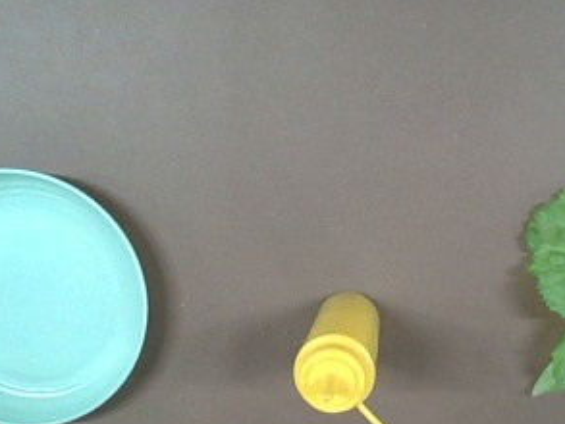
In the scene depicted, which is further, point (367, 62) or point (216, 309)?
point (216, 309)

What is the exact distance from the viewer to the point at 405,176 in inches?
21.67

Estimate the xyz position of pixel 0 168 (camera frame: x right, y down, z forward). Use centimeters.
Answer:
(-21.2, -3.2, 59.7)

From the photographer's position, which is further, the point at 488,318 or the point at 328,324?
the point at 488,318

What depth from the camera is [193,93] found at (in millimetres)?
567

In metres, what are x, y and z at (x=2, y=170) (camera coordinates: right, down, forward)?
(-0.200, -0.029, 0.566)

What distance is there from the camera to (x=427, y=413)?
567mm

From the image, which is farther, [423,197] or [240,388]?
[240,388]

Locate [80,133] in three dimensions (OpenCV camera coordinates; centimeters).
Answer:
(-14.9, -5.7, 58.4)

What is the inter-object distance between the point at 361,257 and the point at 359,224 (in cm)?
2.5

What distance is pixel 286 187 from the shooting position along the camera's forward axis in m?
0.565

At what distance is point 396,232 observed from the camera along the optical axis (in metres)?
0.556

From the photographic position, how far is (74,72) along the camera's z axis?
0.580m

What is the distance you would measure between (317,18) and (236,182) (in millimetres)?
133

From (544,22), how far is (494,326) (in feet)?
0.743

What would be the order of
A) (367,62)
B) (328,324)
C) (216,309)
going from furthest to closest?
1. (216,309)
2. (367,62)
3. (328,324)

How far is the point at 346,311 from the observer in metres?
0.504

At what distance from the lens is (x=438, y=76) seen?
0.539m

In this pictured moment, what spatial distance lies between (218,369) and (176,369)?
0.034m

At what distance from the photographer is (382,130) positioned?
54.9 cm

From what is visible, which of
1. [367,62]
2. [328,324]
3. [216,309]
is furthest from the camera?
[216,309]

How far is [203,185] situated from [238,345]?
4.97 inches

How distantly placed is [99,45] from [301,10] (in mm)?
151
